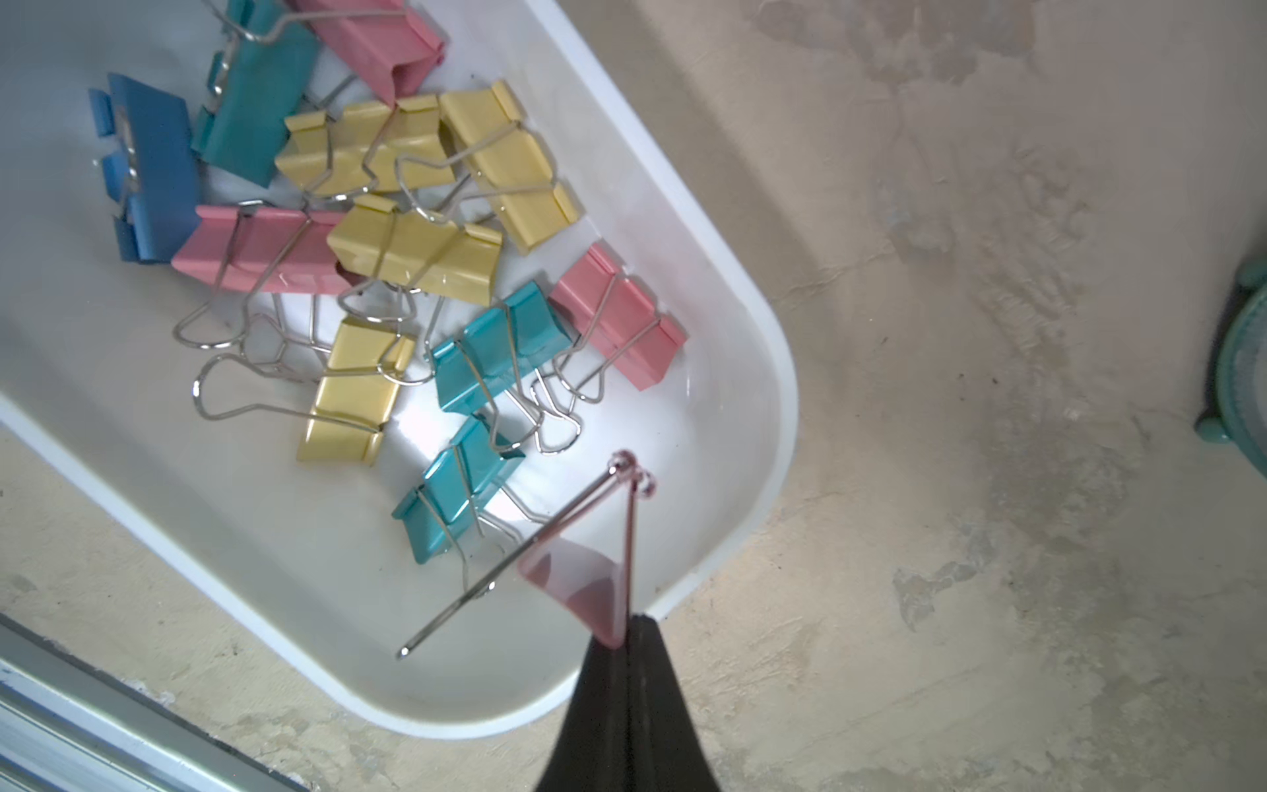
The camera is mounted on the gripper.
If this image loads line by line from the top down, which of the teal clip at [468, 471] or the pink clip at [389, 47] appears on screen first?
The pink clip
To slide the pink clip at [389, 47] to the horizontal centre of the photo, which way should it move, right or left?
Right
